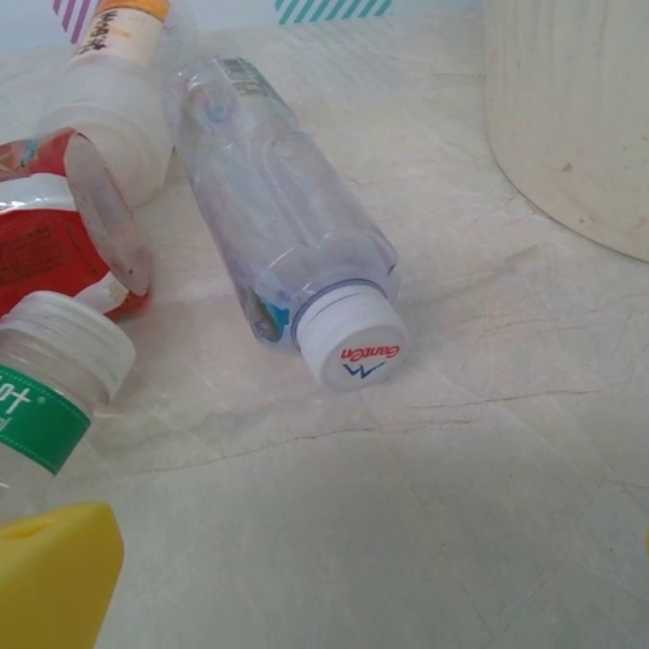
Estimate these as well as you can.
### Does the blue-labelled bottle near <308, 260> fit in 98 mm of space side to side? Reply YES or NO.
YES

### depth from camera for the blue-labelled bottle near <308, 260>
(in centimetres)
Approx. 16.4 cm

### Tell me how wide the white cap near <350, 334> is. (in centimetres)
Approx. 3.0 cm

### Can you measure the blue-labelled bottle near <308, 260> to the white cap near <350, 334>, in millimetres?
Approx. 29 mm

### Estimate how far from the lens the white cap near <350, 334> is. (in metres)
Approx. 0.152 m

